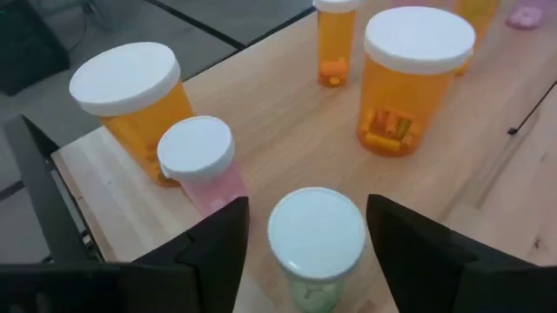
**Which direction, right or left from the camera's perspective, does the pink bottle at x=203, y=165 travel if someone pushes it directly toward the green bottle at x=314, y=248?**
right

**Going from the top of the image toward the bottom, which do you get to later: the green bottle at x=314, y=248 or the pink bottle at x=203, y=165?**
the green bottle

**Scanning the photo from the right edge inward, does the pink bottle at x=203, y=165 show up later than the green bottle at x=314, y=248?**
yes

